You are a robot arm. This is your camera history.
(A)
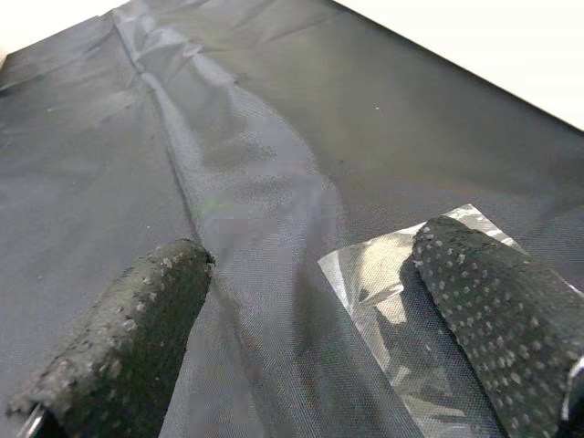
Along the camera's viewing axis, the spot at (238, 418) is 105 millimetres out.
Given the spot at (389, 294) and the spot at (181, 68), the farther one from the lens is the spot at (181, 68).
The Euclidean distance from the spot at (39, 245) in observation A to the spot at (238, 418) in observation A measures 147 millimetres.
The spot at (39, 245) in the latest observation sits 188 millimetres from the camera.
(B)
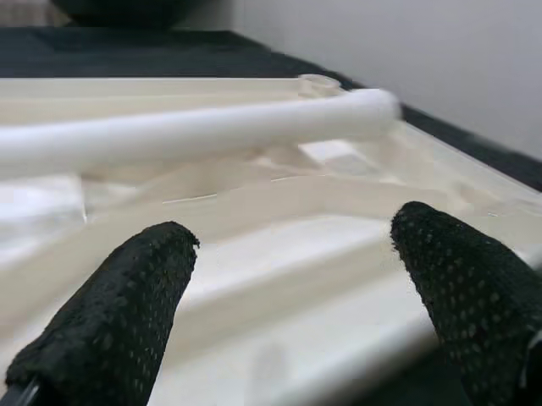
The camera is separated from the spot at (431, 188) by 314 millimetres.
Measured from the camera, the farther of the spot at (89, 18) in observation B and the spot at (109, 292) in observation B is the spot at (89, 18) in observation B.
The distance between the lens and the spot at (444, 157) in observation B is 317 millimetres.
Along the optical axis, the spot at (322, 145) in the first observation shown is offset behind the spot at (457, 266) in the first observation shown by 89 millimetres.
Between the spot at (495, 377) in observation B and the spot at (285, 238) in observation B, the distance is 166 millimetres.
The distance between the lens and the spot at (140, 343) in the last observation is 65 millimetres.
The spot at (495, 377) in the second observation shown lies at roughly 63 millimetres from the camera.
